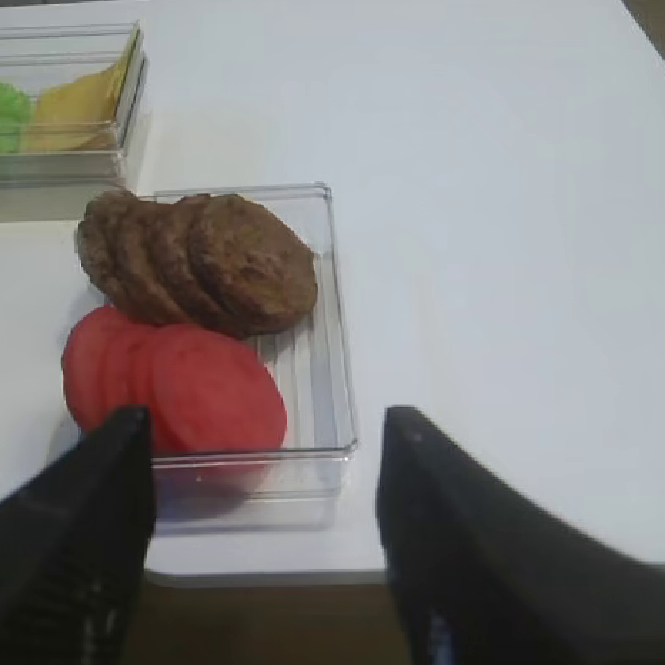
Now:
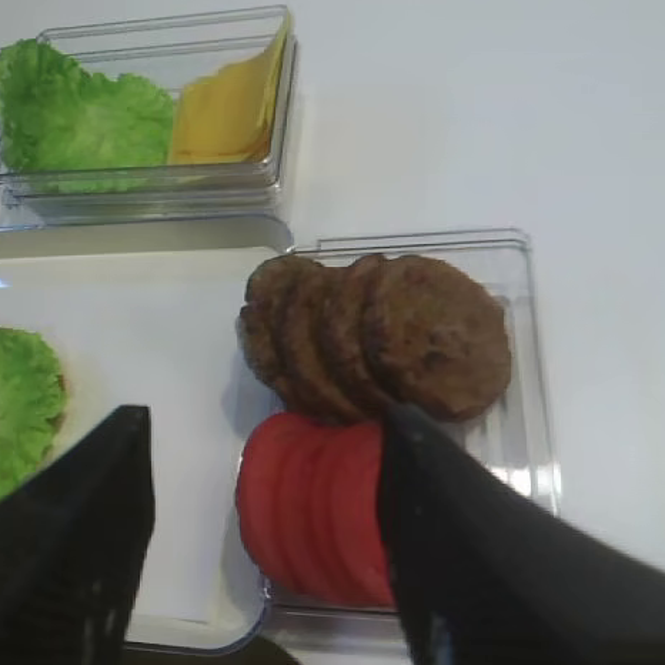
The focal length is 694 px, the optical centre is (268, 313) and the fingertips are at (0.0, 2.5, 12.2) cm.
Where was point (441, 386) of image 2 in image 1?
[256, 291]
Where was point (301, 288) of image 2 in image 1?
[136, 210]
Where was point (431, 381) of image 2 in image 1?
[247, 286]
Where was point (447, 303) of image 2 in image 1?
[264, 235]
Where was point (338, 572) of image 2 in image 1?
[157, 425]
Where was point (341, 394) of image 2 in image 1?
[167, 294]
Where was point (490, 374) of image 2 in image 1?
[299, 294]
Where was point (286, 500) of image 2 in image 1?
[109, 370]
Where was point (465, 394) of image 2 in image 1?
[277, 302]
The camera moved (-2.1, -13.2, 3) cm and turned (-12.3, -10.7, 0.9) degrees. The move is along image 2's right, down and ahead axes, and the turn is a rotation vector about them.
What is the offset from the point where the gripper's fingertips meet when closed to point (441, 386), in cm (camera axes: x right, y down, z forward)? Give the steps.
Match in image 1: (256, 291)
Lens distortion: small
Corrected for the turn = (256, 291) rotated by (12.3, 10.7, -0.9) degrees = (387, 136)
Shift in y = 136 − 386 = -250 px
Pixels from centre = 136 − 313 = -177 px
Depth = (focal length × move down − pixels from centre × move ahead) ÷ shift = (694 × (-13.2) − (-177) × 3) ÷ (-250) = (-9160.8 − (-531)) ÷ (-250) = -8629.8 ÷ (-250) = 34.5 cm
Right of the camera = (x − centre x) × depth ÷ focal length = (441 − 268) × 34.5 ÷ 694 = 8.6 cm
Down from the camera = (y − centre y) × depth ÷ focal length = (386 − 313) × 34.5 ÷ 694 = 3.6 cm
From the fingertips = (right, down, depth) − fingertips = (8.6, 3.6, 34.5) − (0.0, 2.5, 12.2) = (8.6, 1.1, 22.3) cm
Between the fingers? no
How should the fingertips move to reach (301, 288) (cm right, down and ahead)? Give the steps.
Match in image 1: (136, 210)
Lens distortion: small
Corrected for the turn = (136, 210) rotated by (12.3, 10.7, -0.9) degrees = (261, 54)
Shift in y = 54 − 288 = -234 px
Pixels from centre = 54 − 313 = -259 px
Depth = (focal length × move down − pixels from centre × move ahead) ÷ shift = (694 × (-13.2) − (-259) × 3) ÷ (-234) = (-9160.8 − (-777)) ÷ (-234) = -8383.8 ÷ (-234) = 35.8 cm
Right of the camera = (x − centre x) × depth ÷ focal length = (301 − 268) × 35.8 ÷ 694 = 1.7 cm
Down from the camera = (y − centre y) × depth ÷ focal length = (288 − 313) × 35.8 ÷ 694 = -1.3 cm
From the fingertips = (right, down, depth) − fingertips = (1.7, -1.3, 35.8) − (0.0, 2.5, 12.2) = (1.7, -3.8, 23.6) cm
Between the fingers? no
